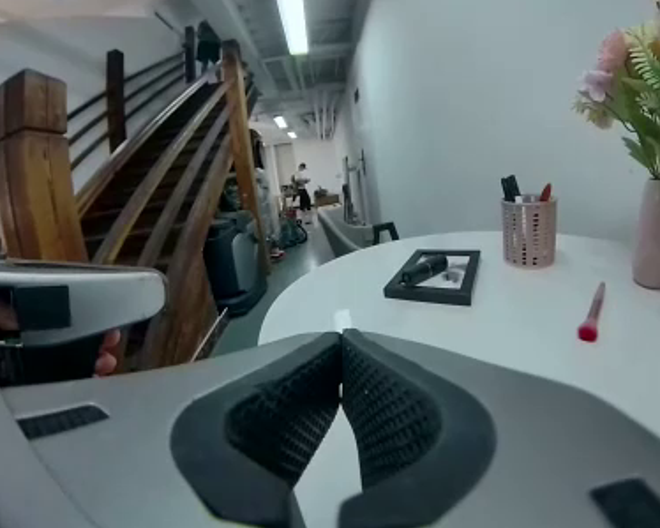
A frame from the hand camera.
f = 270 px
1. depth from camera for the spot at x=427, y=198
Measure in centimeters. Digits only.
136.2
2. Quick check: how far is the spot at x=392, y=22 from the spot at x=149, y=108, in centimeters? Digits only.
316.3
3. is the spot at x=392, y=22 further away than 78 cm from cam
Yes
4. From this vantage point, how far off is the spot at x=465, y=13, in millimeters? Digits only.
560
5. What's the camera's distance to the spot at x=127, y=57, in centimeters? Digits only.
210.2
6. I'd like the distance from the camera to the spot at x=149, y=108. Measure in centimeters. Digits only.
265.9
